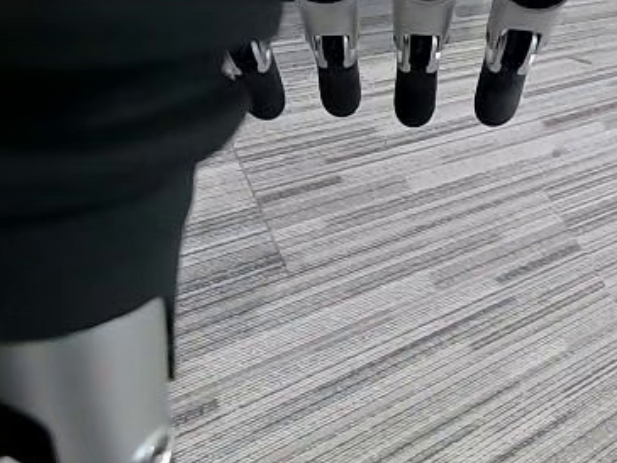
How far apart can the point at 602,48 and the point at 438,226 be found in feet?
2.078

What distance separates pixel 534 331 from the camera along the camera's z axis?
28.45 inches

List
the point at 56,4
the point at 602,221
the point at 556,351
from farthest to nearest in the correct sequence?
1. the point at 602,221
2. the point at 556,351
3. the point at 56,4

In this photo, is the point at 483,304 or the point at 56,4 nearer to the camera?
the point at 56,4

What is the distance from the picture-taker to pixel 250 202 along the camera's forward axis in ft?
2.414

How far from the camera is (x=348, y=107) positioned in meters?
0.191

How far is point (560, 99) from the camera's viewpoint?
959 millimetres

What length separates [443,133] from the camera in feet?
2.828

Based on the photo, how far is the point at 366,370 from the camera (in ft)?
2.150

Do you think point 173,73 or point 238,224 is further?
point 238,224

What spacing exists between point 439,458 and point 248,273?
32.5 cm

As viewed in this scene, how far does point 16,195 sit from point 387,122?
824 mm

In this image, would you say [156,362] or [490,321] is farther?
[490,321]

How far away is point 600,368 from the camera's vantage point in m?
0.714

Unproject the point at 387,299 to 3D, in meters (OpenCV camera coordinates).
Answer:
(0.106, 0.092, 0.706)

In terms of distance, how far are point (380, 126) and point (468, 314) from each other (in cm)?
32.9

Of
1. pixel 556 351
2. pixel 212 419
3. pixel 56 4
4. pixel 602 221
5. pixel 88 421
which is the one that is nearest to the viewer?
pixel 56 4

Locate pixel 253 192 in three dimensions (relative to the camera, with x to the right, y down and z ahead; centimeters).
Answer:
(-7.4, -5.3, 74.4)

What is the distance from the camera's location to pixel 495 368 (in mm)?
687

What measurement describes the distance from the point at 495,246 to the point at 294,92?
392mm

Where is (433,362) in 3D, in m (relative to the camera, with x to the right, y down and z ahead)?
(0.162, 0.170, 0.675)

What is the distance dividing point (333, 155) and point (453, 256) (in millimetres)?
235

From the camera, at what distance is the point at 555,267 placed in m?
0.781
